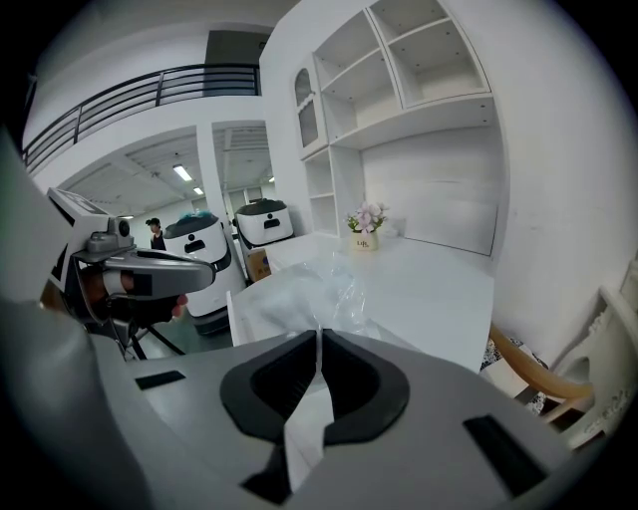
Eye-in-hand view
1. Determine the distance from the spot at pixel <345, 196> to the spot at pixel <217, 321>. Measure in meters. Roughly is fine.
Straight line: 1.41 meters.
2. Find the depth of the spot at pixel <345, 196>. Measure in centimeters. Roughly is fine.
79 centimeters or so.
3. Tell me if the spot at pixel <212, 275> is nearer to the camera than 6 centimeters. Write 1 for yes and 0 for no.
0
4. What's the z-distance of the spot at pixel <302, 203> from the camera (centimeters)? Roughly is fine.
It's 157 centimeters away.
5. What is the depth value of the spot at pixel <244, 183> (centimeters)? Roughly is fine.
Depth: 334 centimeters.
